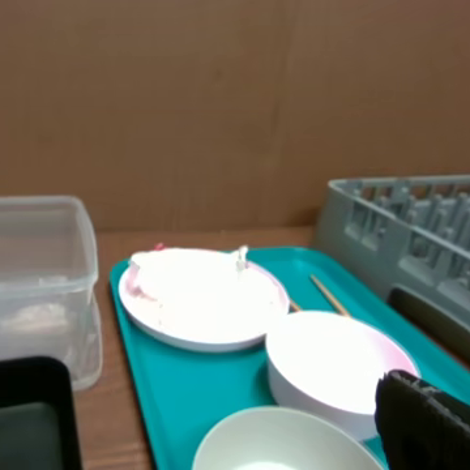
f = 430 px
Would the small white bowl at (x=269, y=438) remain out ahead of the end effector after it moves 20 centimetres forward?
no
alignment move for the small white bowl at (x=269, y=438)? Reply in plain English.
Centering the claw on the small white bowl at (x=269, y=438) means moving it 6.4 centimetres right and 17.8 centimetres down.
